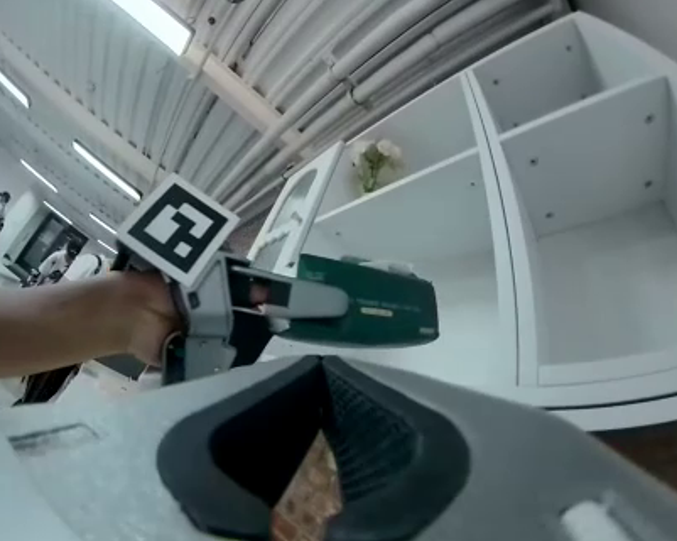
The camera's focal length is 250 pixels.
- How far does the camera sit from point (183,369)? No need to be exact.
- approximately 169 mm
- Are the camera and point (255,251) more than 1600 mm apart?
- nope
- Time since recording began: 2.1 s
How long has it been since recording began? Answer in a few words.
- 2.1 seconds
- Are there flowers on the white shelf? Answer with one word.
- Yes
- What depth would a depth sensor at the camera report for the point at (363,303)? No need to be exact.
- approximately 240 mm
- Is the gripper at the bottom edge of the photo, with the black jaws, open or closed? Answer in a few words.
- Its tips look closed.
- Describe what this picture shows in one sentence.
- A hand-held gripper with a square black-and-white marker on it holds a dark green box in front of a white shelving unit, with another gripper's black jaws in the foreground.
